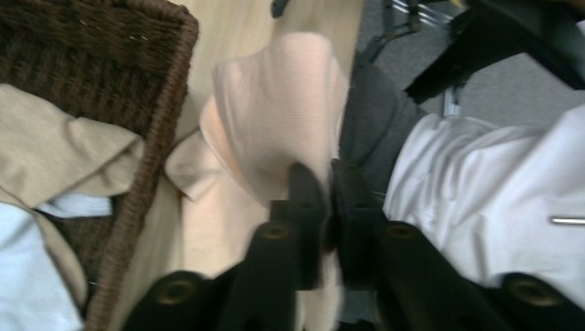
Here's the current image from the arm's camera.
measured depth of the beige cloth @ (55,145)	22 cm
measured depth of the basket wall @ (151,138)	16 cm
measured depth of the surface at (512,105)	146 cm
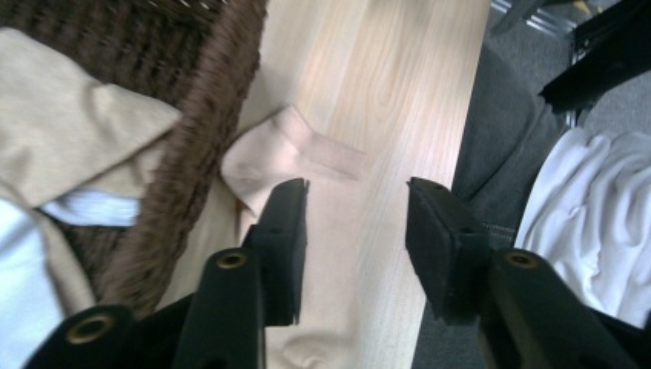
measured depth of the surface at (532,200)	34 cm
measured depth of the sock @ (307,162)	23 cm
measured depth of the surface at (201,156)	13 cm
